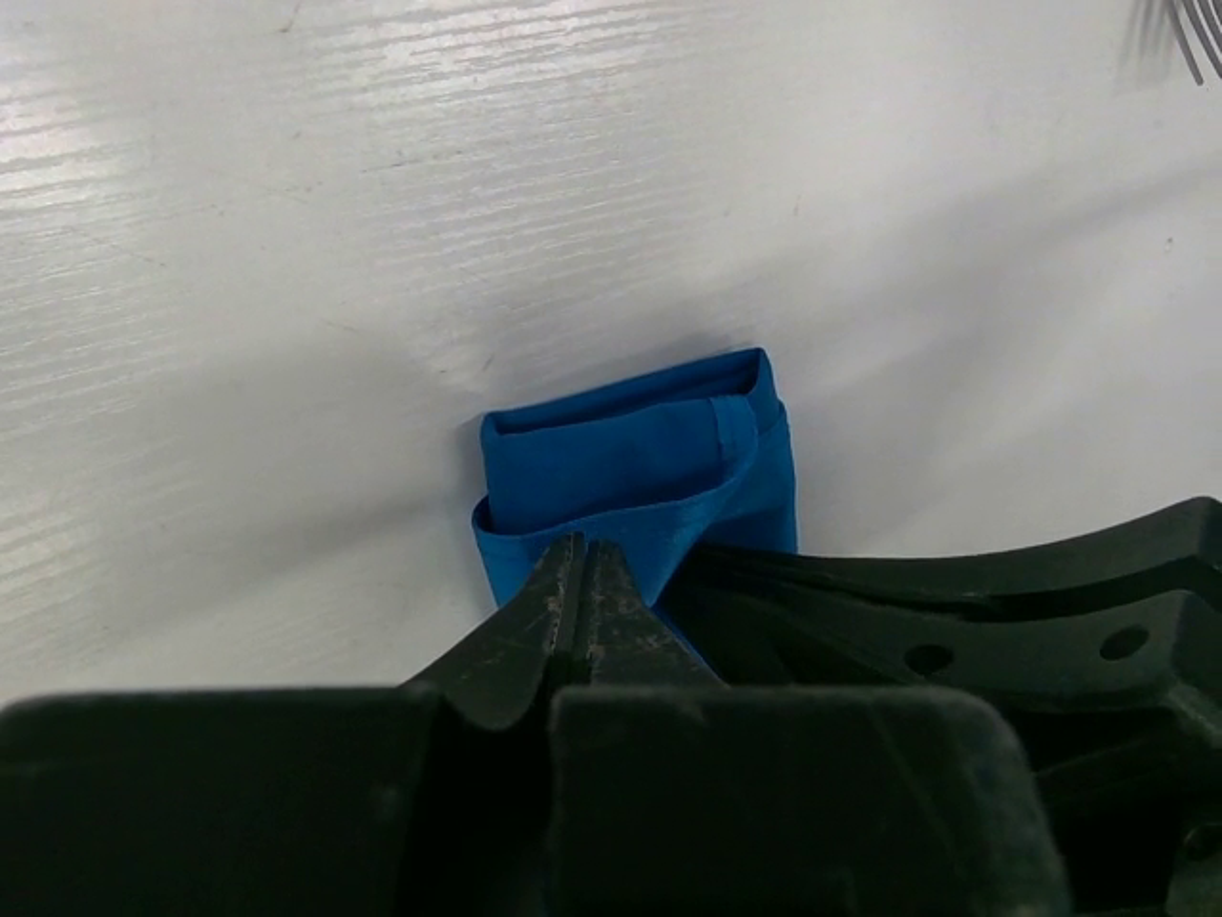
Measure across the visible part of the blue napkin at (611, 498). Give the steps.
Actual size: about 8.3 cm
Opposite edges: (476, 533), (791, 453)
Size in the image = sqrt((791 - 476)^2 + (533 - 453)^2) = 325 px
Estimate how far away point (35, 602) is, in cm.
14.3
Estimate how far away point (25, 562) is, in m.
0.14
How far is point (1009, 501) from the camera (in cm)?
27.5
